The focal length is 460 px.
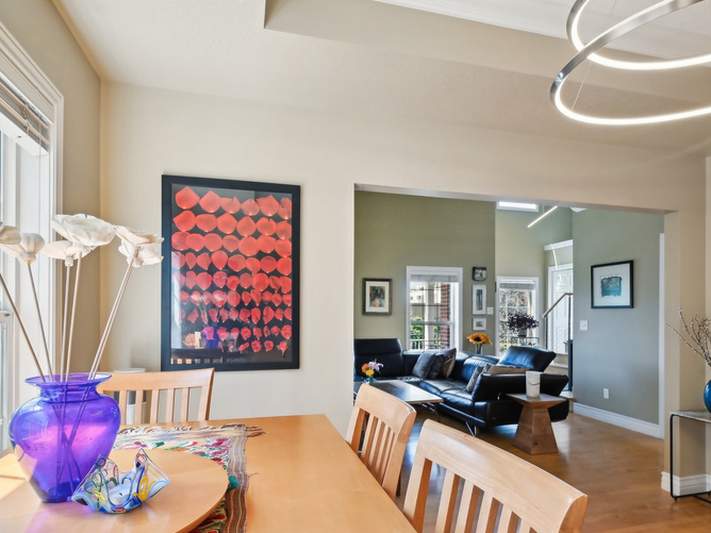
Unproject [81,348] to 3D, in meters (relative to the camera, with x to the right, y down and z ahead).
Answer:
(-1.22, 0.37, 2.06)

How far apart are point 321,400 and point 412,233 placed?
527 cm

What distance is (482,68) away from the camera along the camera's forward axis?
7.22 ft

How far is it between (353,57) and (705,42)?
6.08 ft

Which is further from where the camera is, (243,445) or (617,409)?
(617,409)

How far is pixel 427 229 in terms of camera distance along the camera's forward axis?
24.9 feet

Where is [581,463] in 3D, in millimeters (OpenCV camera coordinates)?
(1893, 1652, 3684)

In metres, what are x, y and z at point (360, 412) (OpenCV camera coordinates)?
(0.02, 0.48, 1.47)

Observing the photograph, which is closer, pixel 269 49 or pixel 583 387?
pixel 269 49

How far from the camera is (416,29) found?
7.01 feet

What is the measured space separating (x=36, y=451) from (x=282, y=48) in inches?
71.1

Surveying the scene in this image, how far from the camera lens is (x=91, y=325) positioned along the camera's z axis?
2.20m

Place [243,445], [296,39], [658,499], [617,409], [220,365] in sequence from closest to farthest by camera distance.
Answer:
[243,445]
[296,39]
[220,365]
[658,499]
[617,409]

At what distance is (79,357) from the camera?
2.04m

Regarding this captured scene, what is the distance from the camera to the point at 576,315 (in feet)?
19.0

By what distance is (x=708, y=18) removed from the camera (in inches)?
88.8

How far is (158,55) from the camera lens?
2.19 metres

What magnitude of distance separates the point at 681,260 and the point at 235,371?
3.13 metres

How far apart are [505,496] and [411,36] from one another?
6.47ft

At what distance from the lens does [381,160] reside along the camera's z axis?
2.74 m

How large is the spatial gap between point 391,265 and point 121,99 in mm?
5240

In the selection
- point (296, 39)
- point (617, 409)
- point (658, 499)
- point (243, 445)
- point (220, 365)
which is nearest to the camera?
point (243, 445)

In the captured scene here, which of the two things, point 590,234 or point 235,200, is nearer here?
point 235,200
